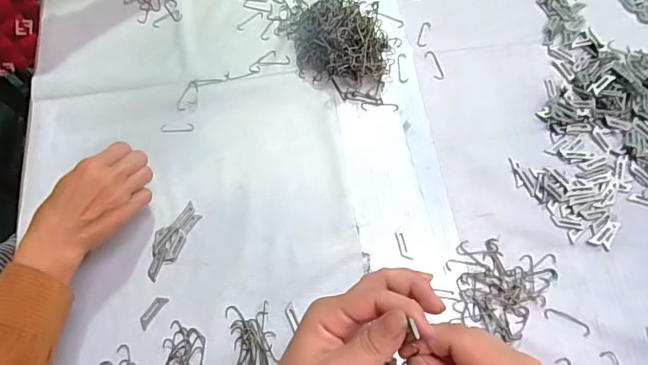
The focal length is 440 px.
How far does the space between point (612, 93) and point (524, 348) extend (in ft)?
1.027

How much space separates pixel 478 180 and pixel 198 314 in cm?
33.5

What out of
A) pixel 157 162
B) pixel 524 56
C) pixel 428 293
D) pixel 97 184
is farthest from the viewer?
pixel 524 56

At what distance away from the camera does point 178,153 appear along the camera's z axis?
520mm

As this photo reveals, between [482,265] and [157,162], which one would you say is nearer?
[482,265]

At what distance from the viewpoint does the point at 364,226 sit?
0.484 meters

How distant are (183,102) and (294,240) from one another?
0.745ft

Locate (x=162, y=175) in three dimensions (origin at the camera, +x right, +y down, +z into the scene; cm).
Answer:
(-18.9, -0.8, 50.8)

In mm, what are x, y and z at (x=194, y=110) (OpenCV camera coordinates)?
(-160, -90, 542)

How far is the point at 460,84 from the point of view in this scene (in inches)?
21.69

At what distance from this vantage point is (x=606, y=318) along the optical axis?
1.463ft

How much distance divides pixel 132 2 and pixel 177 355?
1.573 feet

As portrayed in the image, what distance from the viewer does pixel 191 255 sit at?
0.470 metres

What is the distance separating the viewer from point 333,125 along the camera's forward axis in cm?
53.0

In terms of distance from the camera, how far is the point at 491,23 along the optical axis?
59.1 cm

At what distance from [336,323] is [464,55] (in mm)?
433

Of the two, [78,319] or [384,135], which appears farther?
[384,135]

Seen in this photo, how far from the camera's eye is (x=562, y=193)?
49.3 cm

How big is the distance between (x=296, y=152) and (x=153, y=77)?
21.8 centimetres

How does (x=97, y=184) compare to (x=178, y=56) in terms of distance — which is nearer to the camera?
(x=97, y=184)

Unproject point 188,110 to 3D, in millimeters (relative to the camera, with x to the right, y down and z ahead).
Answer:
(-169, -90, 542)

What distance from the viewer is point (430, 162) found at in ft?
1.676

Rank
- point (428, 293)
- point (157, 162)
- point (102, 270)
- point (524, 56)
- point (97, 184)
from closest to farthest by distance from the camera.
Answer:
point (428, 293), point (97, 184), point (102, 270), point (157, 162), point (524, 56)
